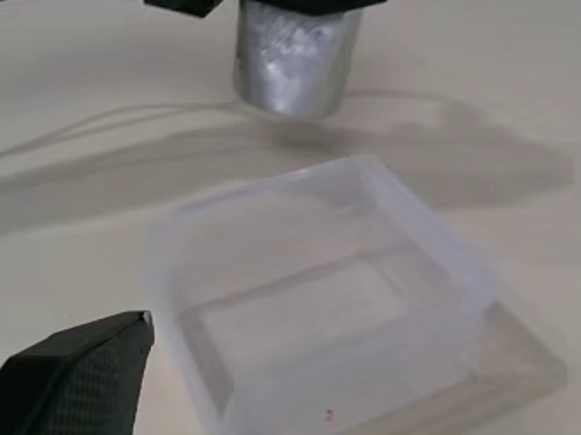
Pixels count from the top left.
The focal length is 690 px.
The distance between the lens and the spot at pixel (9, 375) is 74 mm.
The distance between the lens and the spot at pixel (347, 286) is 310 mm.
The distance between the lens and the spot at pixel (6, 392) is 71 mm.
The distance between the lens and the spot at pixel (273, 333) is 292 mm.
